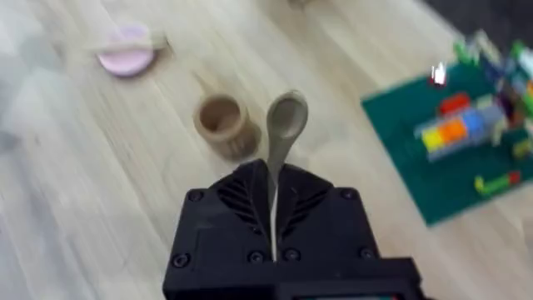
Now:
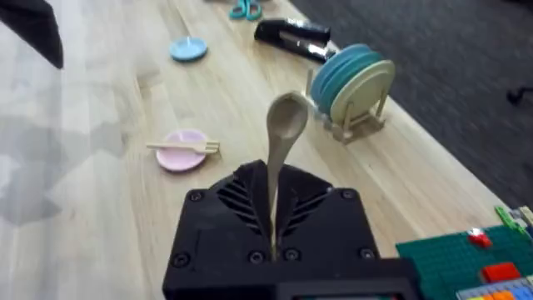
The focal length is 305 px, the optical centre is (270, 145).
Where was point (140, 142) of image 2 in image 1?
[77, 49]
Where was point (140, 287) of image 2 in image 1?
[129, 189]
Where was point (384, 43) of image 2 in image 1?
out of view
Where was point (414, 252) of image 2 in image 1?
[378, 104]
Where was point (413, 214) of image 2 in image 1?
[375, 68]
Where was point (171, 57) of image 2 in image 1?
out of view
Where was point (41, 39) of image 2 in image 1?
out of view
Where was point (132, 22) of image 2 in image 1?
out of view
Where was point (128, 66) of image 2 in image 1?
out of view
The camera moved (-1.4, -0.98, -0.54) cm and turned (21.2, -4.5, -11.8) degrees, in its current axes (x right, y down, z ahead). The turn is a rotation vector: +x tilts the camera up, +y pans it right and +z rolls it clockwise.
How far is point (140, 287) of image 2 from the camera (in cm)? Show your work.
Match in image 1: (129, 189)
Lens distortion: small
With the camera's turn undone = (129, 189) rotated by (-21.2, 4.5, 11.8) degrees = (125, 280)
Shift in x = 125 − 140 = -15 px
Pixels from centre = 125 − 270 = -145 px
Depth = (focal length × move right − pixels from centre × move ahead) ÷ shift = (305 × (-1.4) − (-145) × (-0.54)) ÷ (-15) = (-427 − 78.3) ÷ (-15) = -505.3 ÷ (-15) = 33.7 cm
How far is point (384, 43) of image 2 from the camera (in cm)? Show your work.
Match in image 1: out of view, so can't triangulate
Estimated depth ≈ 220.4 cm
